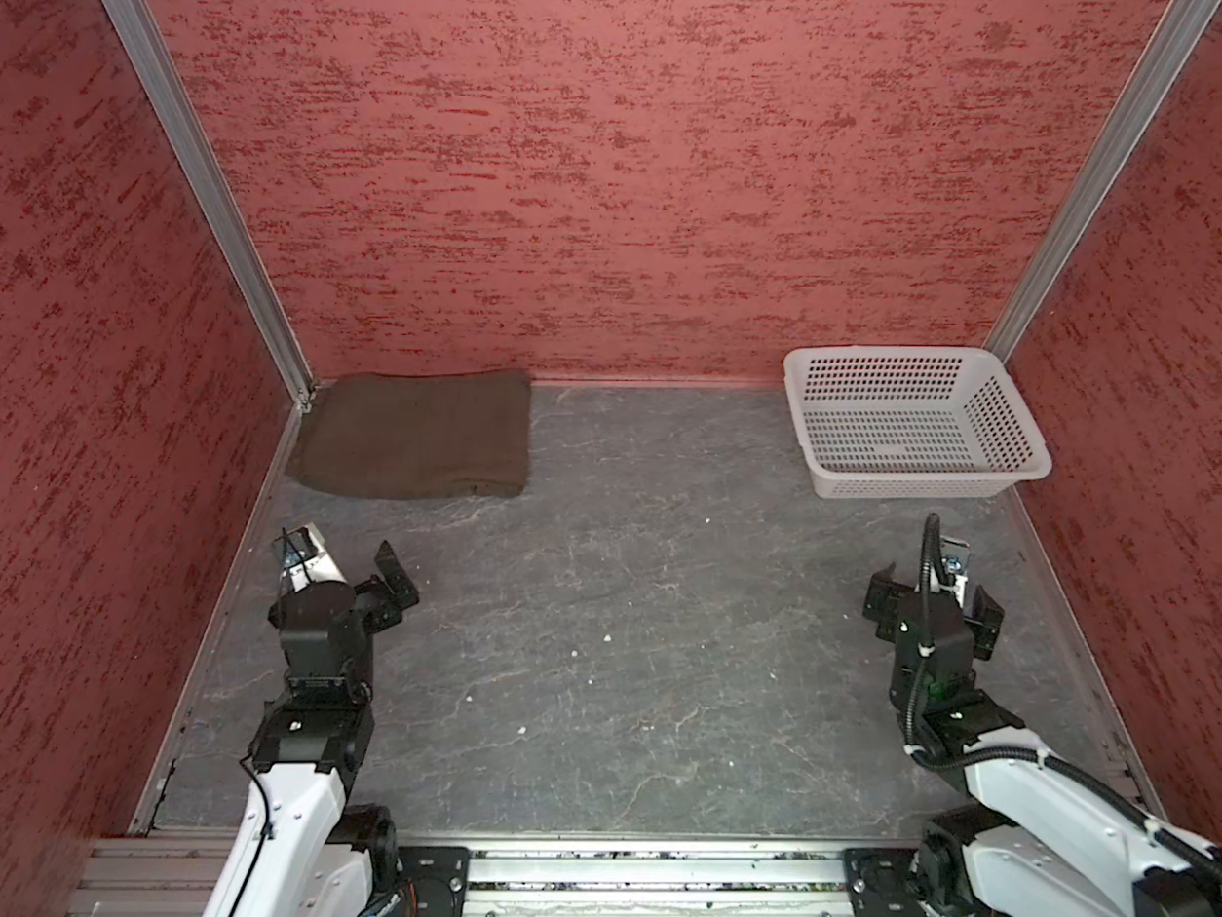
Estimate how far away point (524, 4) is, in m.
0.80
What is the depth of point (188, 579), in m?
0.95
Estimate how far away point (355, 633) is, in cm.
63.4
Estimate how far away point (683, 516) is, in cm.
106.4
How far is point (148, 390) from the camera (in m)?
0.86
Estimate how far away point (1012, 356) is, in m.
1.18
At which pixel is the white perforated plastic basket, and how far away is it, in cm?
(948, 421), 118.1 cm
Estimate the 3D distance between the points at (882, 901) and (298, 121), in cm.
115.0
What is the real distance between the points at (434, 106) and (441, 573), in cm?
61.8
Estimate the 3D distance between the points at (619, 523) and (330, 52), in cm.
71.6
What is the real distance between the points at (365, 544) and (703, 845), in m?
0.61
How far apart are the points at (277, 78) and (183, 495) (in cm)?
54.6
